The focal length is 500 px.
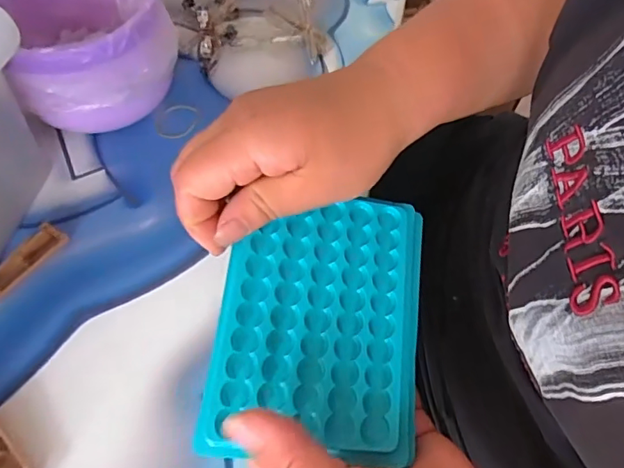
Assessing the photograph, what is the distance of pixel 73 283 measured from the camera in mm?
333

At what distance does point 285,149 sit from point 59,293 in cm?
18.3

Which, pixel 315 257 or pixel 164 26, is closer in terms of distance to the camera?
pixel 315 257

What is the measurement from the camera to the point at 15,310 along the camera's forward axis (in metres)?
0.324

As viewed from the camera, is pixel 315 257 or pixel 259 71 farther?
pixel 259 71

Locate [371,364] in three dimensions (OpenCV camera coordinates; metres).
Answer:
(0.030, 0.061, 0.246)

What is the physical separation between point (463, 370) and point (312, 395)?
0.463 feet

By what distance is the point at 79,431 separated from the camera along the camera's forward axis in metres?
0.301

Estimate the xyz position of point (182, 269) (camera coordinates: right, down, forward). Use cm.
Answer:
(-7.7, 2.0, 33.5)

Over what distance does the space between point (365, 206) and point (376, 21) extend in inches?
9.66

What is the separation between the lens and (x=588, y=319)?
7.32 inches

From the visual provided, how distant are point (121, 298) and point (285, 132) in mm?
169

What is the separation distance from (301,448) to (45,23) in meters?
0.343

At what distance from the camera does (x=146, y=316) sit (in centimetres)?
32.5

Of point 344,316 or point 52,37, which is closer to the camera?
point 344,316

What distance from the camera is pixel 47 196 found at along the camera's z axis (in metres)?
0.363

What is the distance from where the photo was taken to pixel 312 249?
0.263m

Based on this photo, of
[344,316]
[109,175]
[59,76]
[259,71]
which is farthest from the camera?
[259,71]

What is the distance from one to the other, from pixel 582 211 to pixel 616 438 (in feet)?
0.289

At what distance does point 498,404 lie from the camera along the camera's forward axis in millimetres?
325

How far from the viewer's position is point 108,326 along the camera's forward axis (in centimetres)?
32.3

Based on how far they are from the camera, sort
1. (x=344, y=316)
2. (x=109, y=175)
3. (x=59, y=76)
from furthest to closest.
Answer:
(x=109, y=175) > (x=59, y=76) > (x=344, y=316)

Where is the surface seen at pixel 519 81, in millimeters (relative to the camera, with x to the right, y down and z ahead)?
(129, -95, 288)
